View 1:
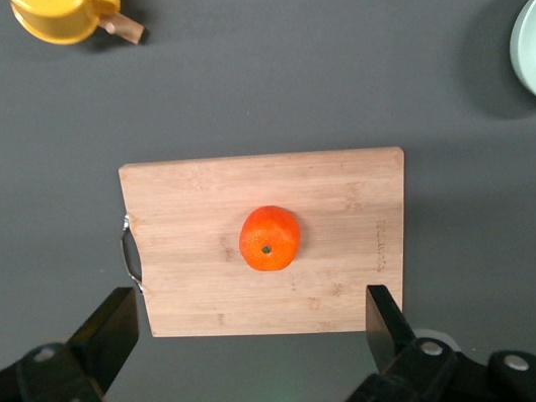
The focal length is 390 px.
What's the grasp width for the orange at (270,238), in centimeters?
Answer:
6.6 centimetres
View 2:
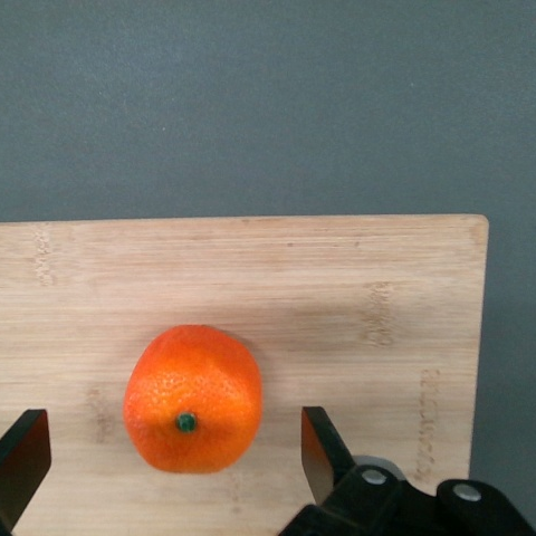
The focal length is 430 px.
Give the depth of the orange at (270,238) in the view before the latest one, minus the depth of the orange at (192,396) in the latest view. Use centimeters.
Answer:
22.7 centimetres
